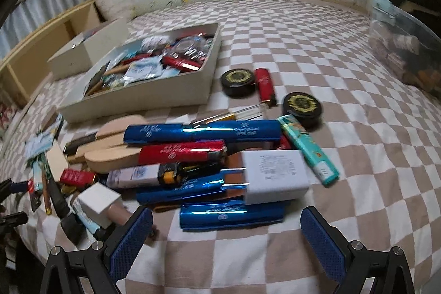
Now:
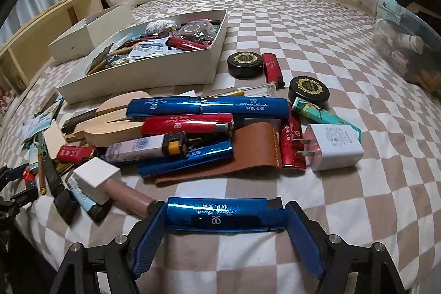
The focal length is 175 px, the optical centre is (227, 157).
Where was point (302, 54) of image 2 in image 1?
[296, 66]
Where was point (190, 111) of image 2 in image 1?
[183, 140]
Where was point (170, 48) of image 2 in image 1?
[164, 67]
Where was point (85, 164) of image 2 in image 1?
[88, 190]
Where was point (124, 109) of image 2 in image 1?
[122, 134]
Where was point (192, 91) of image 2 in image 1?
[186, 116]
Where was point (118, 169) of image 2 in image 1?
[119, 195]
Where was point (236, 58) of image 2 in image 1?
[229, 77]
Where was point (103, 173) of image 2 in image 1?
[105, 200]
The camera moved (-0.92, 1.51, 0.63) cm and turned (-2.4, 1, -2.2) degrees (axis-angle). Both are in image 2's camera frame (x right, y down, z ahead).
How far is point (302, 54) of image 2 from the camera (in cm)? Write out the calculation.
Match in image 1: (296, 66)
Lens distortion: too large to triangulate
Depth ~ 24.3 cm
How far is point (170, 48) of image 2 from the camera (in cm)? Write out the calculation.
Match in image 1: (164, 67)
Lens distortion: too large to triangulate
Depth ~ 22.9 cm
